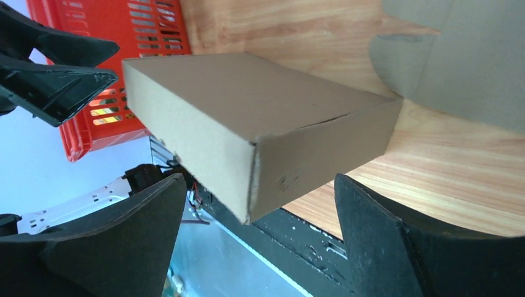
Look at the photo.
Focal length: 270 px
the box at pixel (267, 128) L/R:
right
